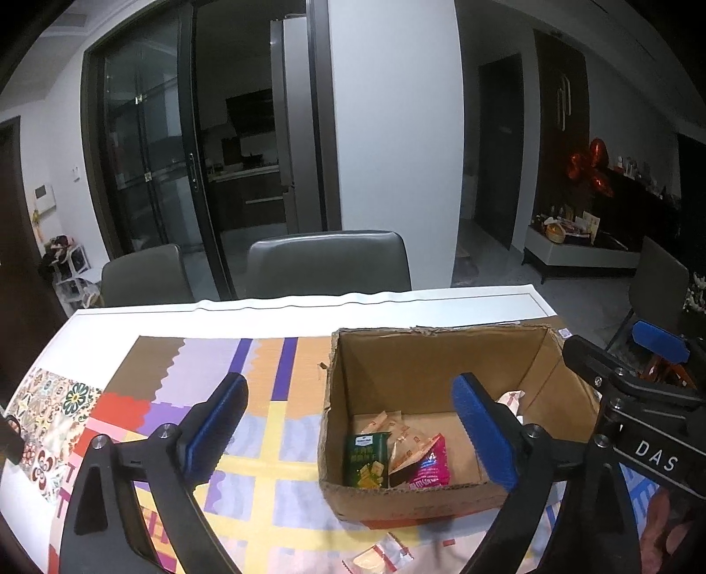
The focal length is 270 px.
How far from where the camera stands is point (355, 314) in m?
0.53

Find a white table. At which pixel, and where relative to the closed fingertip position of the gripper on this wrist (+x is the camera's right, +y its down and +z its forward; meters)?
(309, 309), offset (-0.081, -0.016, 0.416)

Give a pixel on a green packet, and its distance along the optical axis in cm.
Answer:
(366,459), 23.9 cm

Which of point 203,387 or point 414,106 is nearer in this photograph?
point 203,387

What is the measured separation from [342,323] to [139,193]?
1585mm

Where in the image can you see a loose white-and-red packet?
(380, 554)

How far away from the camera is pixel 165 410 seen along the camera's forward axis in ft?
1.09

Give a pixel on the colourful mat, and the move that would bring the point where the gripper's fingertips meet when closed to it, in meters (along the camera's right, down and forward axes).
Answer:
(199, 380), offset (-0.252, 0.099, 0.261)

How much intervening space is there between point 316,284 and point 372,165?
78.0cm

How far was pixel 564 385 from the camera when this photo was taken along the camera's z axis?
200 millimetres

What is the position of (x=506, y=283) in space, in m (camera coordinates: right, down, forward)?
(1.270, -0.139, 1.943)

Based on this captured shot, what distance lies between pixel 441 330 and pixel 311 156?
3.994ft

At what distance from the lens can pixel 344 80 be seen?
882 millimetres

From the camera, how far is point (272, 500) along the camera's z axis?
238mm

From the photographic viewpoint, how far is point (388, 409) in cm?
31.8

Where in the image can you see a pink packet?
(430,468)

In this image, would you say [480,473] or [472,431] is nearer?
[472,431]

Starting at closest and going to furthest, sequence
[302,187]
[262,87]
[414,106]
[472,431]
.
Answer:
[472,431]
[414,106]
[302,187]
[262,87]

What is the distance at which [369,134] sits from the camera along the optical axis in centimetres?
103.1

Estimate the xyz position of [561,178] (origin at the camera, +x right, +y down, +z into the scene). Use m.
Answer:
(1.888, -1.088, 1.695)

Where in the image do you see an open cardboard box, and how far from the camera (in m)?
[441,349], 0.254 m

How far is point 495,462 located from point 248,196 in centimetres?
343.3

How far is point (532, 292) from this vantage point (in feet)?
1.83
